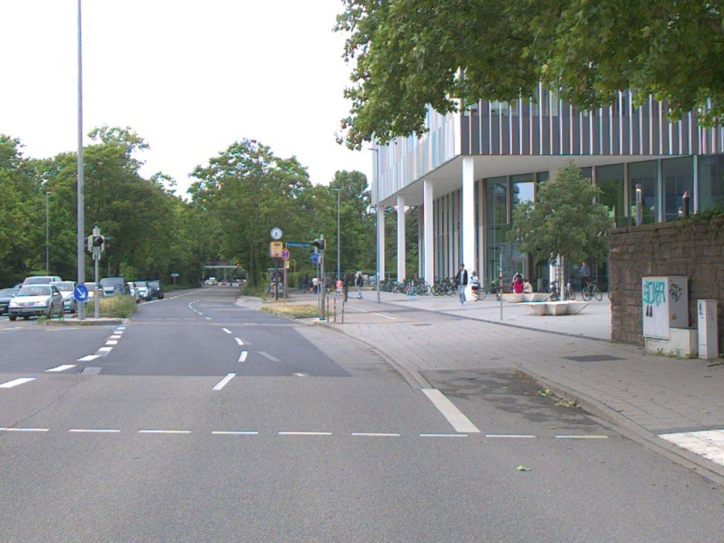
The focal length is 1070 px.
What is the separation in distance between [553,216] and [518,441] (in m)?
37.6

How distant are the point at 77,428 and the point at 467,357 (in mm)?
11085

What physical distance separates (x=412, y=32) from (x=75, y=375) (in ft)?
24.6

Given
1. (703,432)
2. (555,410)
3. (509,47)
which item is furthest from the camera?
(509,47)

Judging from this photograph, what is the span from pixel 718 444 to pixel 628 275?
12.5 metres

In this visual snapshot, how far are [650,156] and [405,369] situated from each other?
162 ft

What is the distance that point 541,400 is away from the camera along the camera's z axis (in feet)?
46.9

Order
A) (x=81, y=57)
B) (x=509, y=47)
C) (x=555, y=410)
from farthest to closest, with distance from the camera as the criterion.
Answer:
(x=81, y=57) → (x=509, y=47) → (x=555, y=410)

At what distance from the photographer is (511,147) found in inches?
2473

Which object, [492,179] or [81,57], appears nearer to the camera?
[81,57]

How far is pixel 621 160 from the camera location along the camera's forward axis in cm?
6713

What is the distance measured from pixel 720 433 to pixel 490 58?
1068 cm

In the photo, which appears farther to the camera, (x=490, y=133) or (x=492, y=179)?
(x=492, y=179)

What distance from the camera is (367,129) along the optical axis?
59.8 ft

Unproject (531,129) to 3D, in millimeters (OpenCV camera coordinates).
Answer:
(9988, -7957, 63000)

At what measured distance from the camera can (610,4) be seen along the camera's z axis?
12.4 meters

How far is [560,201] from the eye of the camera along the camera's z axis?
4644cm

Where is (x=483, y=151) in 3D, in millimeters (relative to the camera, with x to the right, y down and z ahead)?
(7106, -6714, 62746)

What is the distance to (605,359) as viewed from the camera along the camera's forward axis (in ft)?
61.6

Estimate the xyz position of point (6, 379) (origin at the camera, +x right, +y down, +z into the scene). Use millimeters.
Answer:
(-5464, 1586, 16446)

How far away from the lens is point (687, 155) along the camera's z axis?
64.5 m

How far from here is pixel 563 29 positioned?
512 inches

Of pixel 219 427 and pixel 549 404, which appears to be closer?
pixel 219 427
